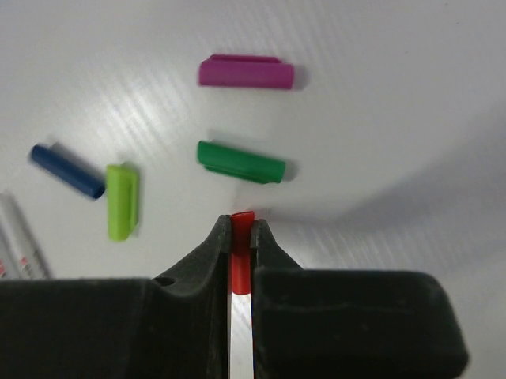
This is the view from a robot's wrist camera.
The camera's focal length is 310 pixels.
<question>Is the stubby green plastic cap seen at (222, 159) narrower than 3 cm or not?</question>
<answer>yes</answer>
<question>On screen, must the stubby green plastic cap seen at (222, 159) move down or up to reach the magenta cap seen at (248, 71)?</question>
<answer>up</answer>
